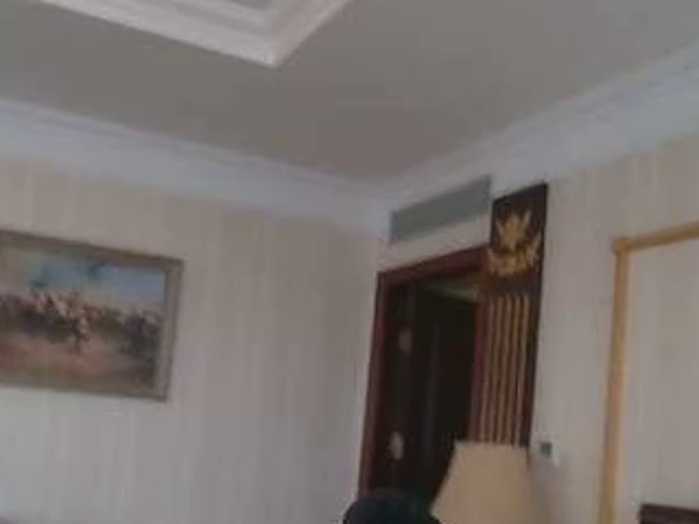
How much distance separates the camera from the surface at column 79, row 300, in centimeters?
340.0
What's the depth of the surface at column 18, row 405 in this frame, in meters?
3.230
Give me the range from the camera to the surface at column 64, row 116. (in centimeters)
345.6
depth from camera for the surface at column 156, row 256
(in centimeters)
358.2
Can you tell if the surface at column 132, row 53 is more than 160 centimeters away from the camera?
Yes.
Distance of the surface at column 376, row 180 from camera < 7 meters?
Yes.
